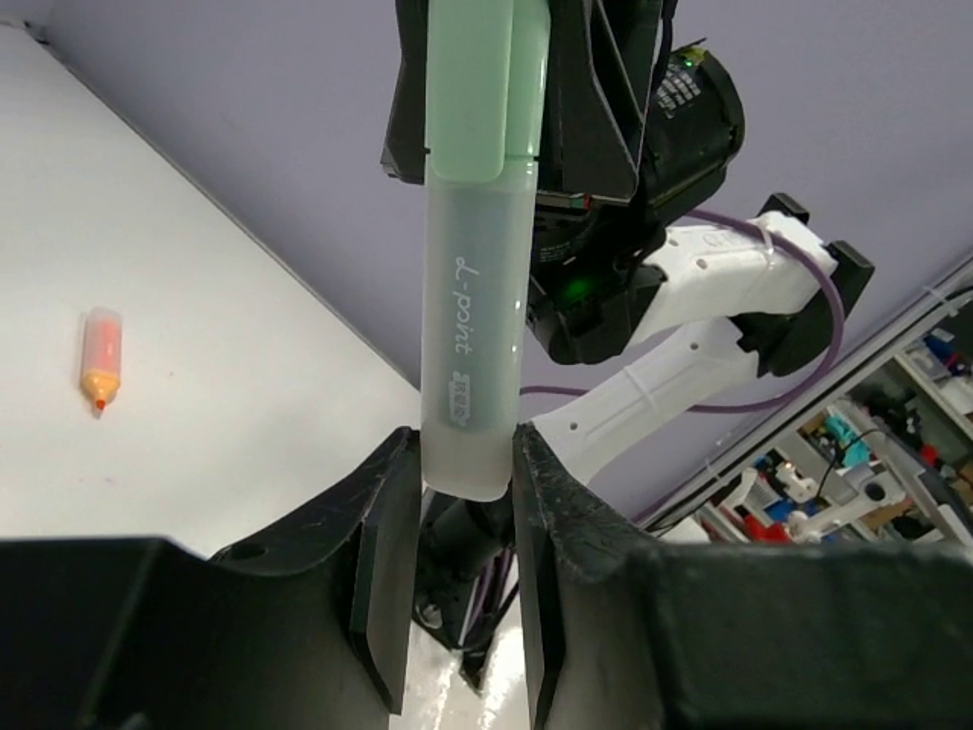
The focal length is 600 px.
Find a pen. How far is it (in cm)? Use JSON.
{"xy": [475, 304], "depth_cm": 12.7}
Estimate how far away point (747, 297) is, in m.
0.403
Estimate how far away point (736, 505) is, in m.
1.454
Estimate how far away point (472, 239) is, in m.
0.124
